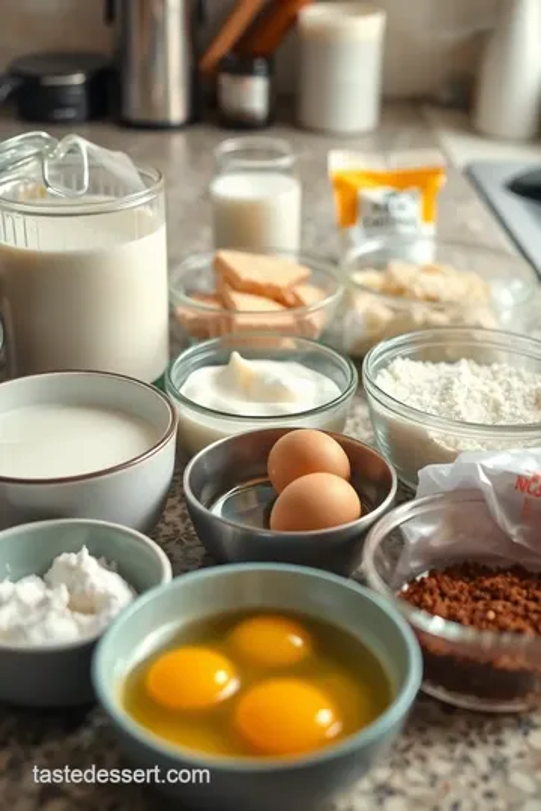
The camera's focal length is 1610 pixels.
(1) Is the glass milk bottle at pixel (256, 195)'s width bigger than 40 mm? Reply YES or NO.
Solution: YES
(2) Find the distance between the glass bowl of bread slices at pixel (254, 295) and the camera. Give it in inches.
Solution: Estimated at 49.7 in.
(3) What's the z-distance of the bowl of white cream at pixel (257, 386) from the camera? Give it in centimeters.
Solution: The camera is 112.4 cm from the bowl of white cream at pixel (257, 386).
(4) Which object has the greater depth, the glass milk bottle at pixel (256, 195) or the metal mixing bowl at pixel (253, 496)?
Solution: The glass milk bottle is the farther one.
